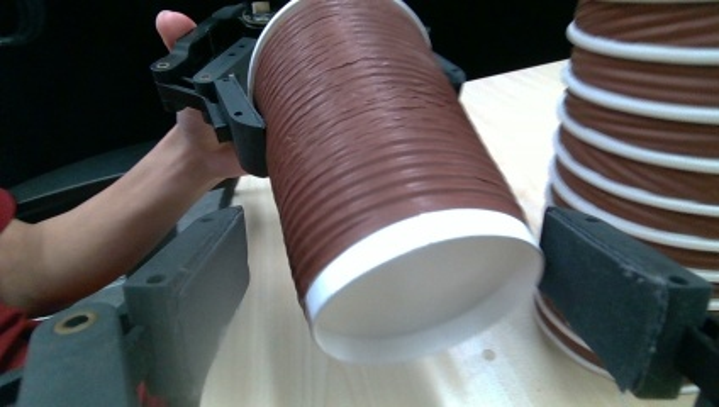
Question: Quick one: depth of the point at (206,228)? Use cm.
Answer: 8.7

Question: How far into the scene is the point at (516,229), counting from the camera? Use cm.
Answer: 8.7

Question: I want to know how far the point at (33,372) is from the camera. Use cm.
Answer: 5.1

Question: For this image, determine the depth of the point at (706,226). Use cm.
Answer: 11.5

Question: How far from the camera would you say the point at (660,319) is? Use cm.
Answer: 6.4

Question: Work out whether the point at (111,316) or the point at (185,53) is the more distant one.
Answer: point at (185,53)

